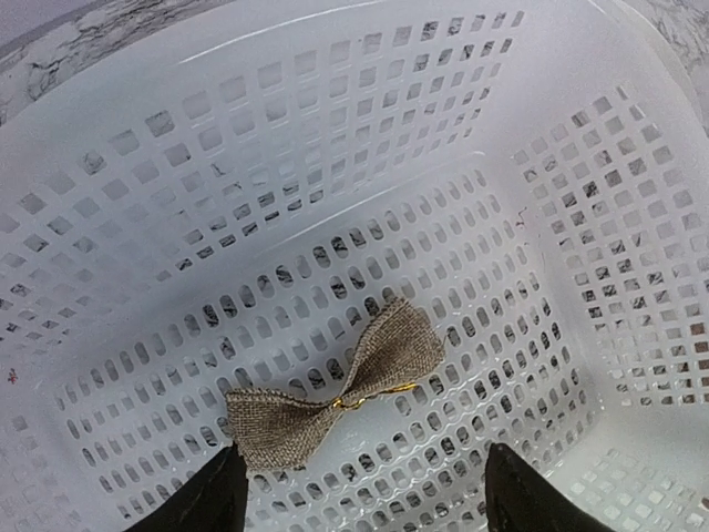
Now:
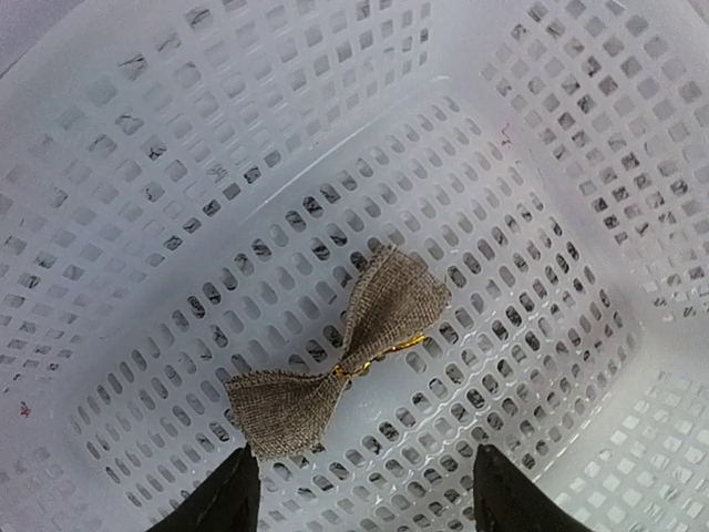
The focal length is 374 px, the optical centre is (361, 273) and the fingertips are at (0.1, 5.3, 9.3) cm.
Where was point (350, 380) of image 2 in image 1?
[344, 412]
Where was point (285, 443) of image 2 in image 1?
[273, 459]
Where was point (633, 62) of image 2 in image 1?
[650, 184]
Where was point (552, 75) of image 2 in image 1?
[576, 177]
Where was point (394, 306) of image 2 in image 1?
[397, 354]
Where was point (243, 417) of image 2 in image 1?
[238, 428]
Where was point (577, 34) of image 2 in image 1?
[609, 148]
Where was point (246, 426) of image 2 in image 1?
[240, 437]
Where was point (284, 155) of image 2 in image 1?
[326, 195]
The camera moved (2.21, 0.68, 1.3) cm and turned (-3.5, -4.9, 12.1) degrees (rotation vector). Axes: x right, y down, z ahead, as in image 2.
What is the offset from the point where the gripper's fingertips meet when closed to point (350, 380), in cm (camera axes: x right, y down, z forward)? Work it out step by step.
Same point in image 1: (344, 412)
Lens distortion: small
Corrected for the turn = (344, 412) rotated by (3.5, 4.9, -12.1) degrees = (402, 384)
Disparity in x = 402 - 350 = 52 px
Pixels from centre = 402 - 361 = 41 px
Depth = (focal length * move right - pixels from centre * move ahead) / disparity = (374 * 2.21 - 41 * 1.3) / 52 = (826.54 - 53.3) / 52 = 773.24 / 52 = 14.9 cm
Right of the camera ≈ -0.5 cm
Down from the camera ≈ 4.4 cm
From the fingertips = (right, down, depth) - fingertips = (-0.5, 4.4, 14.9) - (0.1, 5.3, 9.3) = (-0.6, -0.9, 5.6) cm
Would closing now pinch that exact spot? no
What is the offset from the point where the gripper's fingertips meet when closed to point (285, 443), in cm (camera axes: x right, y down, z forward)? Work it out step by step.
Same point in image 1: (273, 459)
Lens distortion: significant, but it mostly cancels in the depth
Corrected for the turn = (273, 459) rotated by (3.5, 4.9, -12.1) degrees = (345, 440)
Disparity in x = 345 - 285 = 60 px
Pixels from centre = 345 - 361 = -16 px
Depth = (focal length * move right - pixels from centre * move ahead) / disparity = (374 * 2.21 - (-16) * 1.3) / 60 = (826.54 - (-20.8)) / 60 = 847.34 / 60 = 14.1 cm
Right of the camera ≈ -3.1 cm
Down from the camera ≈ 7.0 cm
From the fingertips = (right, down, depth) - fingertips = (-3.1, 7.0, 14.1) - (0.1, 5.3, 9.3) = (-3.2, 1.7, 4.8) cm
Would closing now pinch that exact spot? no
